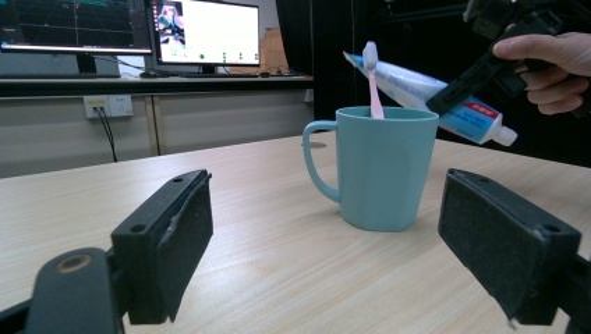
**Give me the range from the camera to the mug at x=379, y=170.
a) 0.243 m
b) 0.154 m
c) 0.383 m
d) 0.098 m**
a

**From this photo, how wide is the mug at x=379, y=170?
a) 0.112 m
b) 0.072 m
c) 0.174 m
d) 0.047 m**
a

